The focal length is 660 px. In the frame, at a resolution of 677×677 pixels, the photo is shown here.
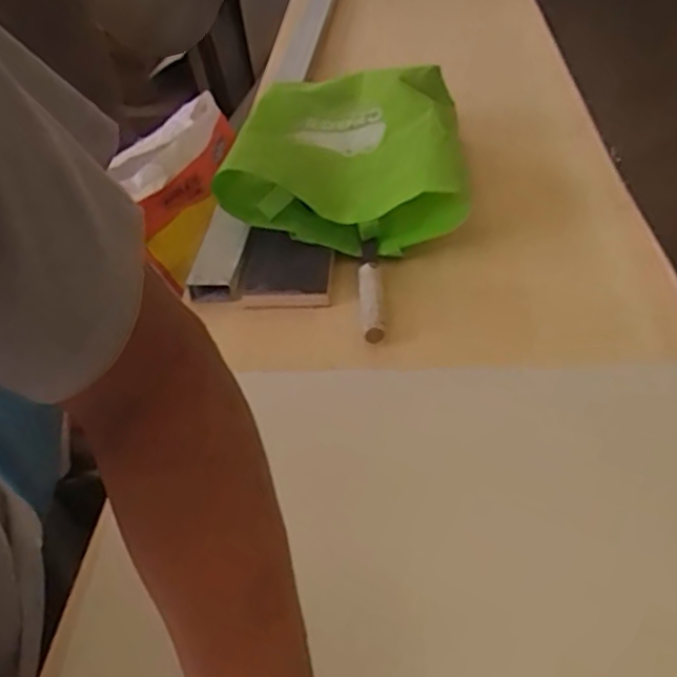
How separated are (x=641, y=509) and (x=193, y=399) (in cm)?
40.4

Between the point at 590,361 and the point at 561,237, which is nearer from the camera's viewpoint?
the point at 590,361

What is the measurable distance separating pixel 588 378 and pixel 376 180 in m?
0.341

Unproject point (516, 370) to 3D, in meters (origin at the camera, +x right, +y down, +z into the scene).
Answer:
(0.173, 0.031, 0.639)

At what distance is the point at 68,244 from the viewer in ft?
0.771

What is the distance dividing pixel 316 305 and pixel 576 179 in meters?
0.400

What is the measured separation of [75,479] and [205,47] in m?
1.391

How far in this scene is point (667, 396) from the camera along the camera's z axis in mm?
594

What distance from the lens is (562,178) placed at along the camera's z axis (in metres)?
0.860

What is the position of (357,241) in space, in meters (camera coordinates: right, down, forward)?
(0.023, -0.113, 0.766)

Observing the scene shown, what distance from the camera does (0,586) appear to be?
464mm

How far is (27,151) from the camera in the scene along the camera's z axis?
0.222 meters

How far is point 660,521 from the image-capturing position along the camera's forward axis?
0.515 metres

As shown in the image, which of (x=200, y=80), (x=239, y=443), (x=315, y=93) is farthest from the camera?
(x=200, y=80)

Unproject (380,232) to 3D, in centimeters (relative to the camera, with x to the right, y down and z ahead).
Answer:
(4.8, -12.3, 76.8)

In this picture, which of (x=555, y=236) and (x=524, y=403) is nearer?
(x=524, y=403)

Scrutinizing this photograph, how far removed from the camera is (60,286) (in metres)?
0.231

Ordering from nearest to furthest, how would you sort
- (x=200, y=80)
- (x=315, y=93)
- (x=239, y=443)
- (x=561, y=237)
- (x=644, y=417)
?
(x=239, y=443) → (x=644, y=417) → (x=561, y=237) → (x=315, y=93) → (x=200, y=80)

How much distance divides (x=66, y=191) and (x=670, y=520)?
1.615 feet

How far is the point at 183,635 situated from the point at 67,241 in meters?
0.174

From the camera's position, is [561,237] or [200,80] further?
[200,80]

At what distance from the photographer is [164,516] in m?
0.289

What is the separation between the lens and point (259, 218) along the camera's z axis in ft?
2.491
